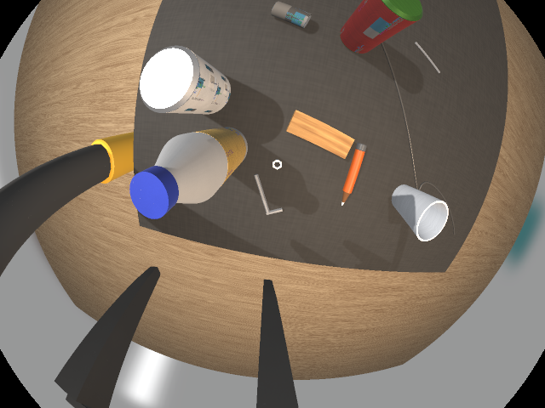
which one is more distant the cup at (415, 207) or the bottle at (188, 169)
the cup

Camera-to-can at (182, 83) range, in centimetres?
12.7cm

Would you say the hex key at (264, 198) or the block at (319, 133) is farther from the camera?
the hex key

Camera distance of the nut at (279, 166), in centimetres?
27.2cm

